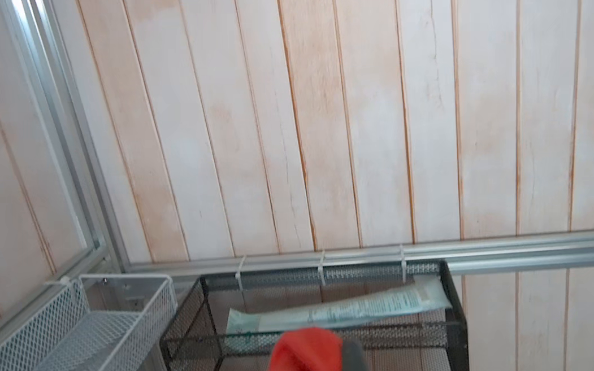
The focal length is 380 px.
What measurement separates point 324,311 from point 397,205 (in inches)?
6.28

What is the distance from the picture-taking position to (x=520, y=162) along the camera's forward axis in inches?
18.12

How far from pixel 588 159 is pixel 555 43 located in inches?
5.76

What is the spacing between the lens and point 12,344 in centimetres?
41.9

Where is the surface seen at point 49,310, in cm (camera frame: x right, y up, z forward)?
(-26.7, -12.4, 46.0)

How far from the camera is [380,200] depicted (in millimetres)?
509

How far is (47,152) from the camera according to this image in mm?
502

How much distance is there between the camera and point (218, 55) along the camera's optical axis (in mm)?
471

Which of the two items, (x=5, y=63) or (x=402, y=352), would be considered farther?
(x=402, y=352)

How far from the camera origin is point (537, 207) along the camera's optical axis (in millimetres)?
478

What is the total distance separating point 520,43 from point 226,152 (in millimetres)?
387

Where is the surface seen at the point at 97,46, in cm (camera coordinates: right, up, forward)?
(-24.8, 16.6, 49.0)

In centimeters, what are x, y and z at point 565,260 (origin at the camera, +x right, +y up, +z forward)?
(34.0, -8.8, 46.0)

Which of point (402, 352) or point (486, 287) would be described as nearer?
point (486, 287)

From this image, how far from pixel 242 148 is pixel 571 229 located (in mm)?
448

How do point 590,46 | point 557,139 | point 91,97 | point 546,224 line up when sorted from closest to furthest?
point 590,46
point 557,139
point 546,224
point 91,97

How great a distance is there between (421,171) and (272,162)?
0.197 metres

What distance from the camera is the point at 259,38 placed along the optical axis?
0.455m

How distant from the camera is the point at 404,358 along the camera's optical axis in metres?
0.593

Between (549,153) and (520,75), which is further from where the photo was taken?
(549,153)

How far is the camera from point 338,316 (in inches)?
17.66

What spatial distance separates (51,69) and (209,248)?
29.0 centimetres

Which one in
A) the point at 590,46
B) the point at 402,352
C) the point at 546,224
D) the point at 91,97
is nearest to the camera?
the point at 590,46
